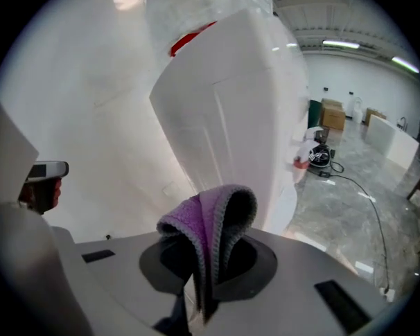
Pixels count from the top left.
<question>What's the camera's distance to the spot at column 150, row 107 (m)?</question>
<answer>0.410</answer>
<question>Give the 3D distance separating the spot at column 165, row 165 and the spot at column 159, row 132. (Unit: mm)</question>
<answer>175</answer>
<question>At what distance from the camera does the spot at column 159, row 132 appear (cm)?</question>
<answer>47.7</answer>
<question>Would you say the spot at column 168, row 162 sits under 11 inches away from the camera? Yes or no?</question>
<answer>no</answer>
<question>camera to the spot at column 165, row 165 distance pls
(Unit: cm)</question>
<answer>54.9</answer>
